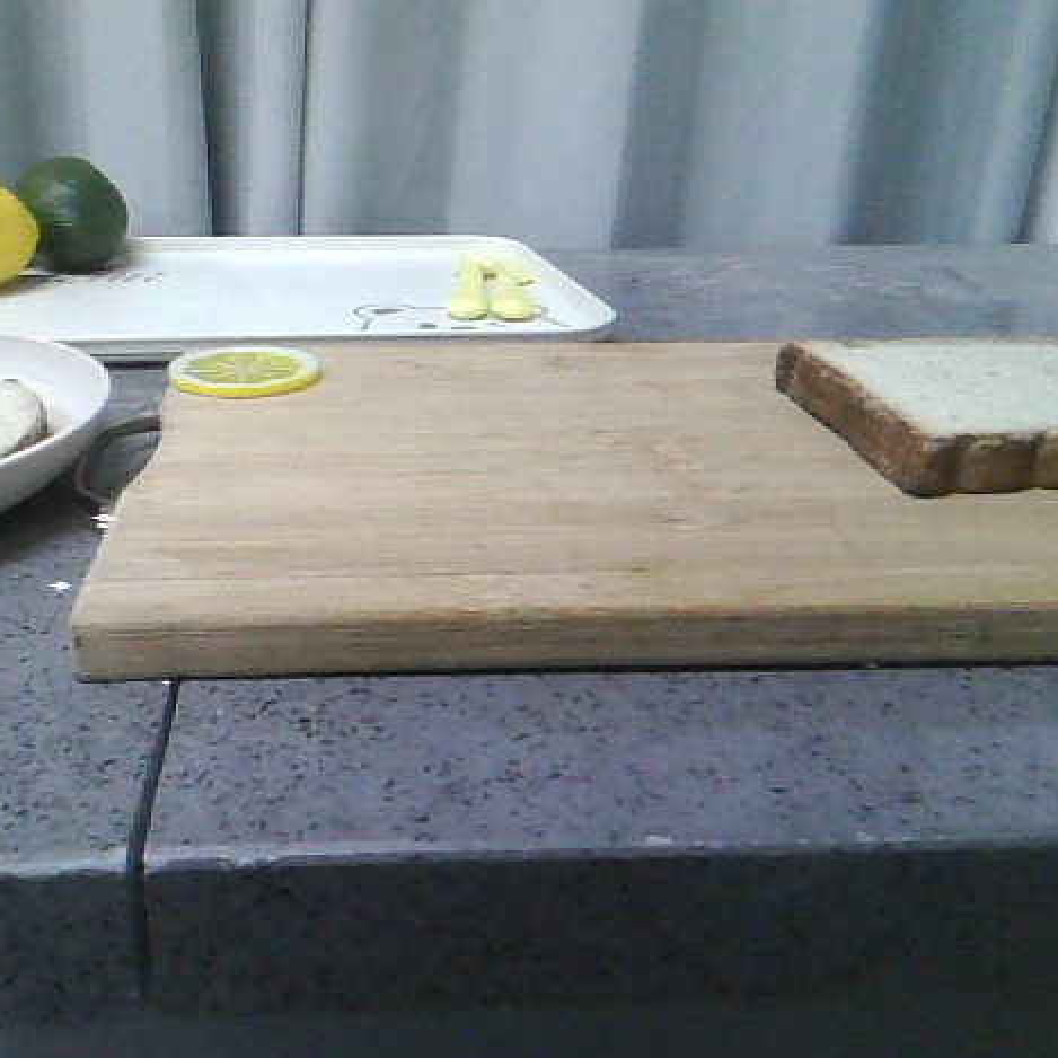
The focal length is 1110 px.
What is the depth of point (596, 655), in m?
0.26
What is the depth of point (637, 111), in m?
0.79
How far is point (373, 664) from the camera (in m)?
0.26
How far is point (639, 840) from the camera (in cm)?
20.9
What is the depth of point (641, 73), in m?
0.78
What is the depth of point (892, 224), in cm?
88.7
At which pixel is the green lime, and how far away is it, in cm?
(80, 215), 65.0 cm
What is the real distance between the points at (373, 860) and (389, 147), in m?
0.68
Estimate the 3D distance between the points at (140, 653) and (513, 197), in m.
0.65
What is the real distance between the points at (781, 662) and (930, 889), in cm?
6.3
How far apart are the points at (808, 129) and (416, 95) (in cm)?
28.2
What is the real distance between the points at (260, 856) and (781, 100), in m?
0.77
